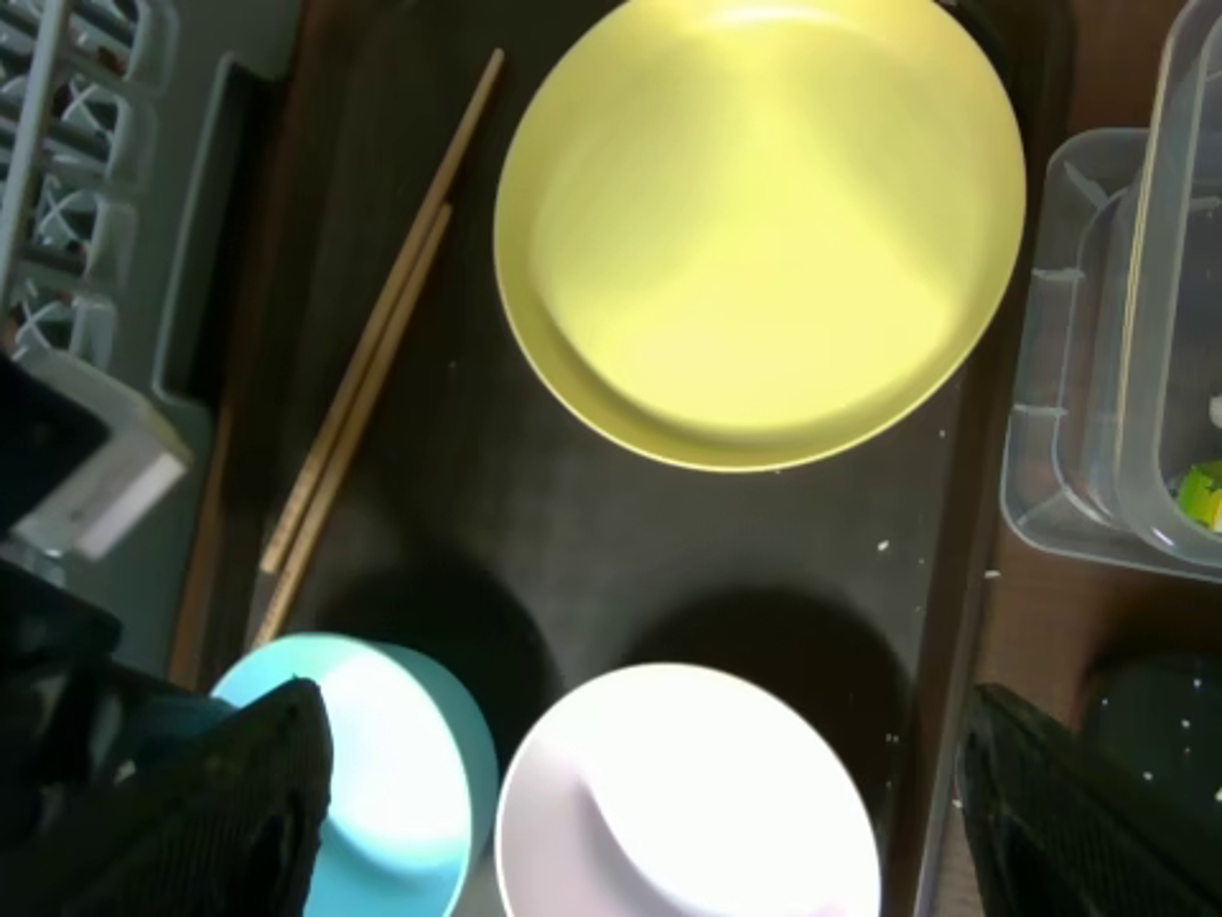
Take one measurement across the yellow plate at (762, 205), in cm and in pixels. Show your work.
Physical size: about 18.4 cm
Edge pixels: (495, 235), (1019, 235)
Size in pixels = 1019 - 495 = 524 px
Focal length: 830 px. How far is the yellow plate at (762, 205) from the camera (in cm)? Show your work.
Distance from the camera = focal length * physical size / size in pixels = 830 * 18.4 / 524 = 29.1 cm
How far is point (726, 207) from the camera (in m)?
0.309
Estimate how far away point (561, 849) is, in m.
0.283
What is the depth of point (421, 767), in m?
0.325
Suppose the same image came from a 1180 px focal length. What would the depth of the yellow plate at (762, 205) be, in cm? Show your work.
Distance from the camera = focal length * physical size / size in pixels = 1180 * 18.4 / 524 = 41.4 cm
